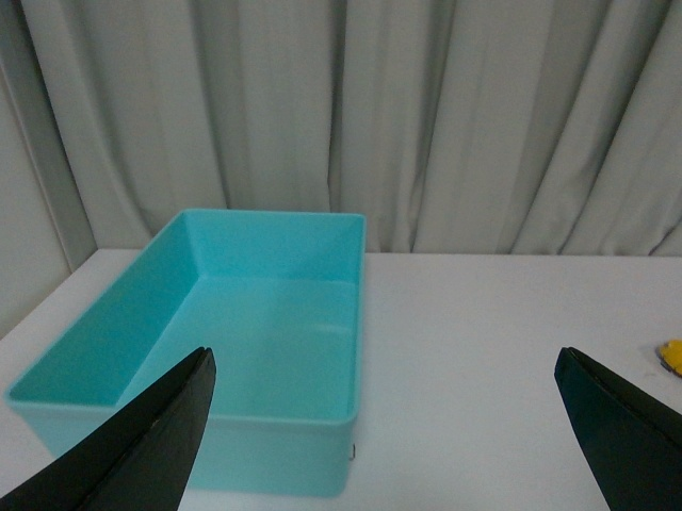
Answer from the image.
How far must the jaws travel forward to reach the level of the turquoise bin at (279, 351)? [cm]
28

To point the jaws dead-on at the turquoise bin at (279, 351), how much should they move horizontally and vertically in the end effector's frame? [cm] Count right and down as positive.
(-7, 25)

